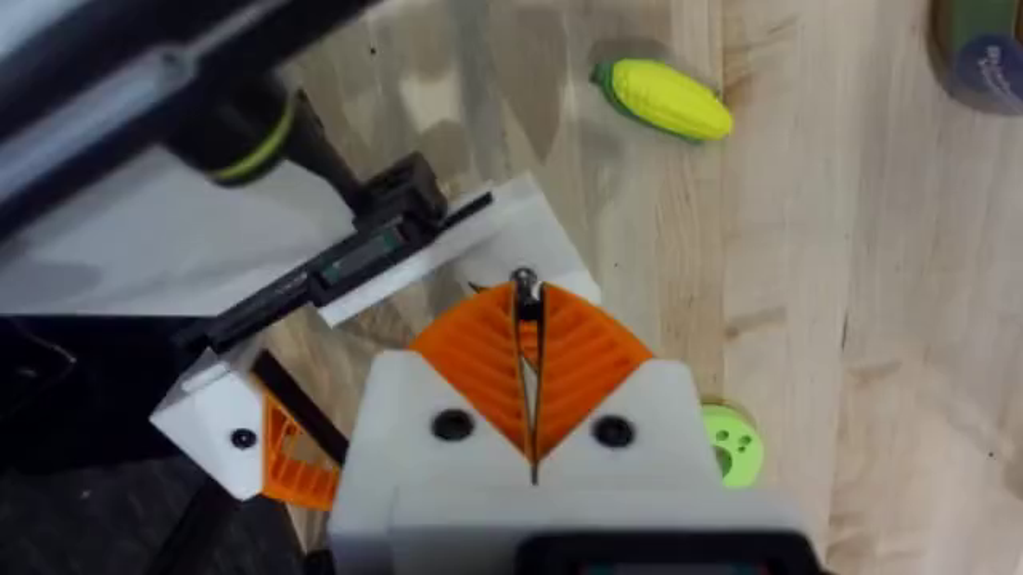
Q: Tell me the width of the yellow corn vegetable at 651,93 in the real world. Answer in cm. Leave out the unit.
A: 3.3
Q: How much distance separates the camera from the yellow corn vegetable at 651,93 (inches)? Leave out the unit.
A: 13.1
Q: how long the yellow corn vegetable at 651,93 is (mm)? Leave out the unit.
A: 89
